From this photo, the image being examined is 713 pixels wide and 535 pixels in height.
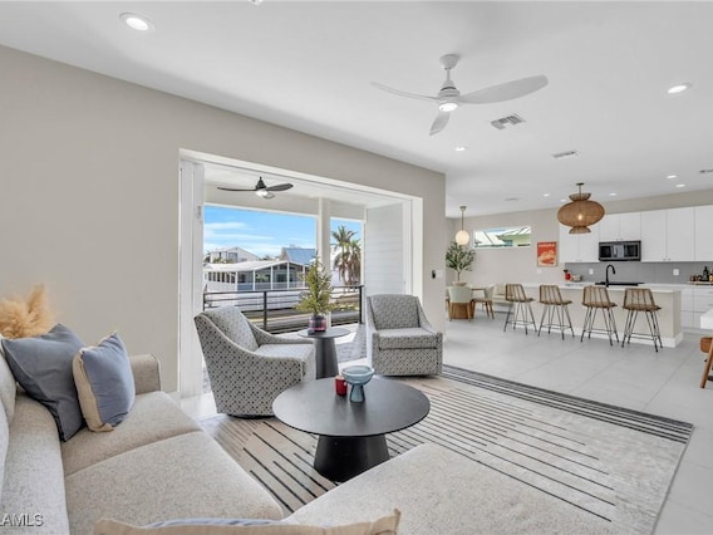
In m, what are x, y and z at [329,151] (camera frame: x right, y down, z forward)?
(-0.32, -1.36, 4.35)

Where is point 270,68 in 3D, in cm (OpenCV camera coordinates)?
(-63, -147, 274)

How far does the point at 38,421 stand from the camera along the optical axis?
155 cm

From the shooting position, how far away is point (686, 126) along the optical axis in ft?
12.5

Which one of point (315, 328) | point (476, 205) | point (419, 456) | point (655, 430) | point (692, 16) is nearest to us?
point (419, 456)

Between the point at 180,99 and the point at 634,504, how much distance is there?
4260 mm

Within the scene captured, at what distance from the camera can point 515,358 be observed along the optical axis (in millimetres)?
4958

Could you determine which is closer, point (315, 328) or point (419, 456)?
point (419, 456)

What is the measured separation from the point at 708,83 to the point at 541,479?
10.7ft

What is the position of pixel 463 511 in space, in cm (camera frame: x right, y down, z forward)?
(36, 81, 123)

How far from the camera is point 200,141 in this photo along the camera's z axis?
10.9ft

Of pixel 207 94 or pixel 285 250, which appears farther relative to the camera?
pixel 285 250

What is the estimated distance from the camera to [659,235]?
23.8 ft

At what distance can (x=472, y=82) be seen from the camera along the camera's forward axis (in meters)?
2.89

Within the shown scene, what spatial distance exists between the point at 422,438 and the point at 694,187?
25.1 ft

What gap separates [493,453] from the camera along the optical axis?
2505mm

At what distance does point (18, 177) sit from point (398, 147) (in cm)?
362

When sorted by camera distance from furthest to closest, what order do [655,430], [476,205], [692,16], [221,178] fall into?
[476,205], [221,178], [655,430], [692,16]

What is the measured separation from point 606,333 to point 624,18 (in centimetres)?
552

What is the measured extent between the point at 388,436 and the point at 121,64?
3.35 meters

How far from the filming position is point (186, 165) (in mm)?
3488

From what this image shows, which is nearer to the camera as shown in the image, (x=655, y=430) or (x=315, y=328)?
(x=655, y=430)

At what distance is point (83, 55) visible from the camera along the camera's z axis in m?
2.59
